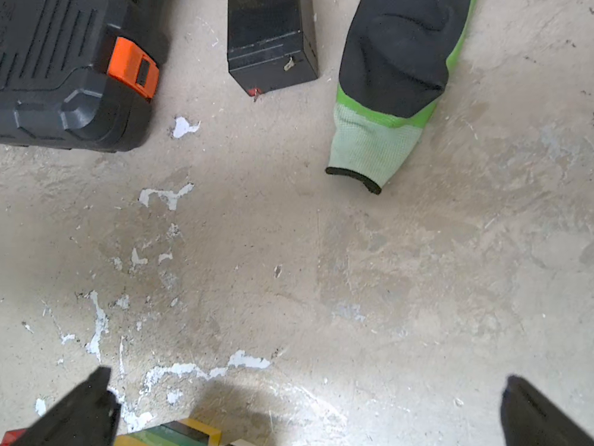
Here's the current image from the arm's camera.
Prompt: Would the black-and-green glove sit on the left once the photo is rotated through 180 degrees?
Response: yes

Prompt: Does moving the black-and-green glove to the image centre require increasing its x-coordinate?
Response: no

